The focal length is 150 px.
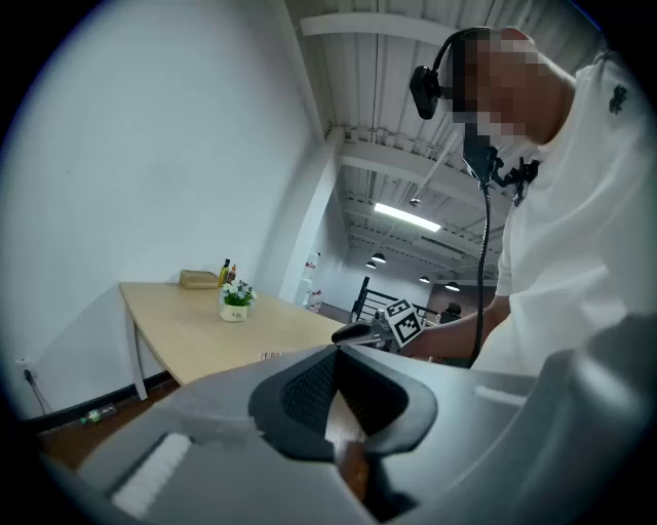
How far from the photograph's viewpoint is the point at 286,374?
61mm

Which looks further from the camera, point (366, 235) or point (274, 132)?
point (366, 235)

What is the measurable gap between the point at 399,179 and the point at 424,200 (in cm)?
70.0

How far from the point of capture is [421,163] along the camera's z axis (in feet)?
5.543

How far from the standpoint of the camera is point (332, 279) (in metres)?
4.453

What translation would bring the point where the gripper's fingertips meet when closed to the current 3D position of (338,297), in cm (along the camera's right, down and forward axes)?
(18.3, 95.4, 445.9)

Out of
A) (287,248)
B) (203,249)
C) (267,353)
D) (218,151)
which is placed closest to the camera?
(267,353)

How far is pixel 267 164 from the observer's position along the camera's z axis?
3.687 feet

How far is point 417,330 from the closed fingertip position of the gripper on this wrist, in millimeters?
286

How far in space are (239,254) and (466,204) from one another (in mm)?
3464

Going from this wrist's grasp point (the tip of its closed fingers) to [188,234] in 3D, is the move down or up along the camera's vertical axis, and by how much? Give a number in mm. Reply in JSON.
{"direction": "up", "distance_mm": 233}

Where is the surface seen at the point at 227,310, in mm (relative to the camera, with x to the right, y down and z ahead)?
(-473, 208, 611)

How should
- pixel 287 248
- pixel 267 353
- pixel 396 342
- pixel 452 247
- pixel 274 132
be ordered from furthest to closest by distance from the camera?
pixel 452 247 > pixel 287 248 > pixel 274 132 > pixel 267 353 > pixel 396 342

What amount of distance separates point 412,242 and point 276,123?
4250 mm

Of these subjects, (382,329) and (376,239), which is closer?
(382,329)

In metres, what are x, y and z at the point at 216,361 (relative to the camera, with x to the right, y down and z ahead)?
(-0.348, 0.293, 0.358)

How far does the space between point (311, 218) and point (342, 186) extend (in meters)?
1.867

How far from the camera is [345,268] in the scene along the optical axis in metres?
4.614

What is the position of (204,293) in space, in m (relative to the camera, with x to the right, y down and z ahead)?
(-0.749, 0.174, 0.759)

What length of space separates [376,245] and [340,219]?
146.3 centimetres

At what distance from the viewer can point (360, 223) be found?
429.5 centimetres

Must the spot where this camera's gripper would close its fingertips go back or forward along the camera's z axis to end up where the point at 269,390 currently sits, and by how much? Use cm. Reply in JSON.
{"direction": "back", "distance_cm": 6.2}

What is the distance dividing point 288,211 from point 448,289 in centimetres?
510.5

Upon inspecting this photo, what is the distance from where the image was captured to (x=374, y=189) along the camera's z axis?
2893mm

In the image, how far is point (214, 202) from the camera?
0.824 m

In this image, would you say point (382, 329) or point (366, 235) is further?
point (366, 235)

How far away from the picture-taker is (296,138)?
1.295 metres
